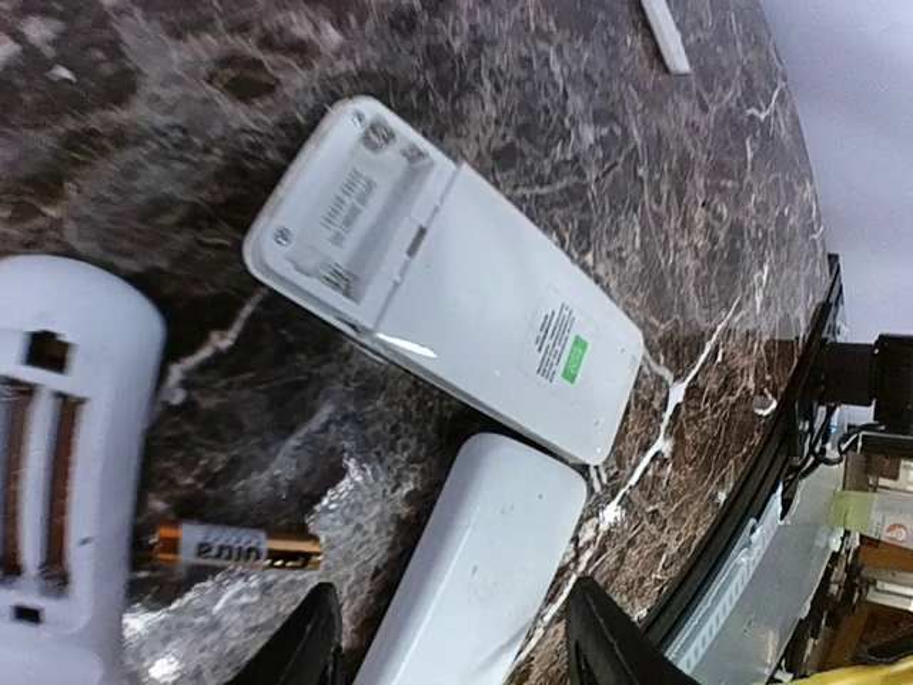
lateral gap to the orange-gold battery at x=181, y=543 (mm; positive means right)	-63
